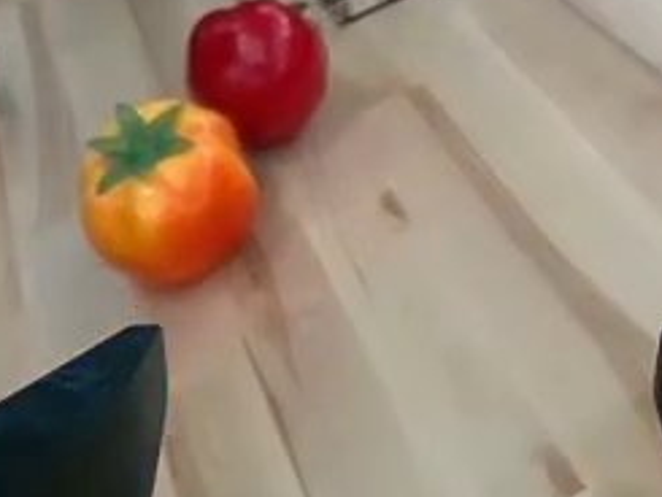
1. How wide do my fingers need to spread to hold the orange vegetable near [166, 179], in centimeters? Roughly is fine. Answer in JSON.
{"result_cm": 7}
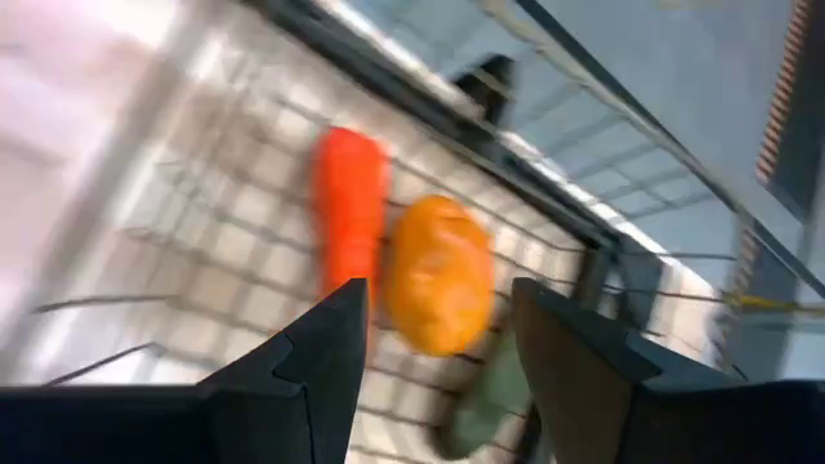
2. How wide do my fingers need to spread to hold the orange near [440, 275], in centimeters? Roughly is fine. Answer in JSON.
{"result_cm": 6}
